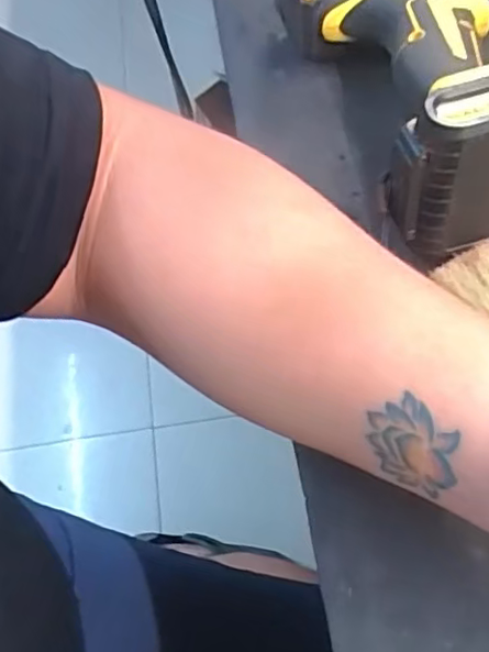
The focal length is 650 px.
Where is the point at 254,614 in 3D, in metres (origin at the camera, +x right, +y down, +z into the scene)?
(0.009, 0.253, 0.539)

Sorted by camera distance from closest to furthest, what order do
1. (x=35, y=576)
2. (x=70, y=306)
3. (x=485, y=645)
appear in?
(x=485, y=645) < (x=70, y=306) < (x=35, y=576)

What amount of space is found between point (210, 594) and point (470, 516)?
39.9 centimetres

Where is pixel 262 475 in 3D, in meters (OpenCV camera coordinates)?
(0.031, 0.260, 1.080)

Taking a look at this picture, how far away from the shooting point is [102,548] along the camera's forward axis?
1.599 feet

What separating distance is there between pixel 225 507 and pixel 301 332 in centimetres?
91.5

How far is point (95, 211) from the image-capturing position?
293 mm

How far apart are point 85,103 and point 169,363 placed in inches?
4.63

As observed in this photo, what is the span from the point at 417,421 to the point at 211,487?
0.930m

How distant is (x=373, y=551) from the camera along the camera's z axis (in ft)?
0.850

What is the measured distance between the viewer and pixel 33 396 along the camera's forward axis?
1.130 meters

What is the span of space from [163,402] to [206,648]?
1.999ft

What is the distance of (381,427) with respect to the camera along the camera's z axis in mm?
217

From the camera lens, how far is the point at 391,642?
0.796 ft

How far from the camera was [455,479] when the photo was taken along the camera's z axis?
0.204 m

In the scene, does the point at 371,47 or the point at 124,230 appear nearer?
the point at 124,230

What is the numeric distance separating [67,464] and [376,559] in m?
0.946

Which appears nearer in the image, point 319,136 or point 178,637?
point 319,136

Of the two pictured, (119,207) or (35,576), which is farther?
(35,576)

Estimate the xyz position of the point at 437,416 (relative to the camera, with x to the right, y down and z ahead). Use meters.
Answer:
(0.062, 0.030, 0.201)

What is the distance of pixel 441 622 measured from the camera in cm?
24.4

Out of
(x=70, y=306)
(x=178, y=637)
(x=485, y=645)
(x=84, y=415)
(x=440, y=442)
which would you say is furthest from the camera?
(x=84, y=415)

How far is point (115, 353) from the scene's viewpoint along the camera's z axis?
112.0 centimetres
